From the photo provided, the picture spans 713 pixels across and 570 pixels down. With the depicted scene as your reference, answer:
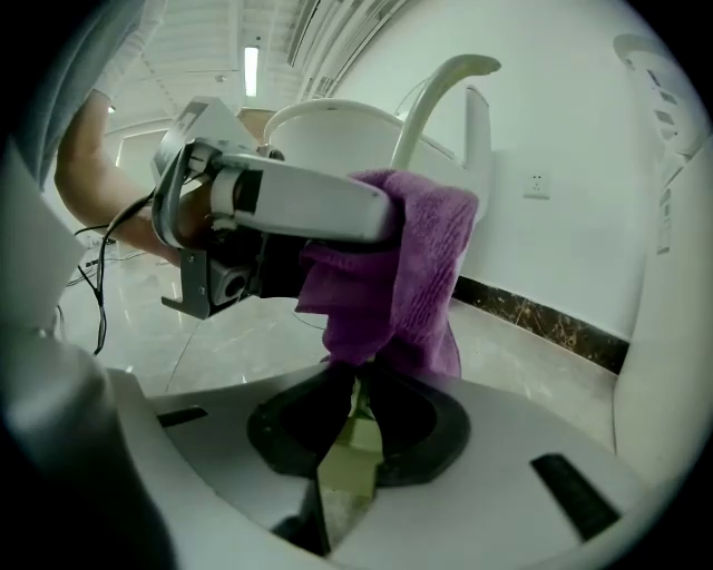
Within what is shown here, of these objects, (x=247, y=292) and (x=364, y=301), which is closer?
(x=364, y=301)

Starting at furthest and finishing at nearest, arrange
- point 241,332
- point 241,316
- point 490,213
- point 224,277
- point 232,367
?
point 490,213 → point 241,316 → point 241,332 → point 232,367 → point 224,277

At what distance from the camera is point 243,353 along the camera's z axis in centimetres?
24.2

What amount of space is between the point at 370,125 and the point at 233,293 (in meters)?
0.297

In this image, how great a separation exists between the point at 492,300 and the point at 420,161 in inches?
20.20

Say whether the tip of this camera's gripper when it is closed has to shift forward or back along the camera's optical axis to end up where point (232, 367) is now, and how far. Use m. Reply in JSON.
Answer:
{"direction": "forward", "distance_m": 0.103}

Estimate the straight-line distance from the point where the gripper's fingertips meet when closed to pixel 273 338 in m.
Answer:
0.252

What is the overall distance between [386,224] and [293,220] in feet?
0.155

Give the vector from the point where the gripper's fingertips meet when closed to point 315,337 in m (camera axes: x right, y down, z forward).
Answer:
(-0.081, 0.059, 0.210)

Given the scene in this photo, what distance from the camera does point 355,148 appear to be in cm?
22.7

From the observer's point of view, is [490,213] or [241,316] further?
[490,213]

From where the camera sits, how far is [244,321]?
12.87 inches

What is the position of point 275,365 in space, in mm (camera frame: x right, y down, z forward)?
(-135, 135, 235)

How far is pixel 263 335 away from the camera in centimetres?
29.6

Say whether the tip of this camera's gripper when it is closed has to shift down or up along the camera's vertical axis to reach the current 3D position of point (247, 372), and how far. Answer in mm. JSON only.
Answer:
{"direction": "down", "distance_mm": 87}

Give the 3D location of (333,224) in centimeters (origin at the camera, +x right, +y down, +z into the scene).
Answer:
(-1.3, -2.8, 8.1)

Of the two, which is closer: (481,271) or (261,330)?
(261,330)

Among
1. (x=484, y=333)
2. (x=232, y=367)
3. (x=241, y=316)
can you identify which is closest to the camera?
(x=232, y=367)

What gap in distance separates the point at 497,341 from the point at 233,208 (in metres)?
0.543

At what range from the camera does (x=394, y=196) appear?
8.3cm

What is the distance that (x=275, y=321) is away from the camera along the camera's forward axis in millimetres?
350

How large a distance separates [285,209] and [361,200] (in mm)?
39

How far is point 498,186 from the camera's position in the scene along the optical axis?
44.0 cm

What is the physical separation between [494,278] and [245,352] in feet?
2.367

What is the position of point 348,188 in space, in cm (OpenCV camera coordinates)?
(-0.6, -4.5, 7.5)

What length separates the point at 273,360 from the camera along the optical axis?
24.4 cm

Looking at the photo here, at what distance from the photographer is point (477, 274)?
0.553 metres
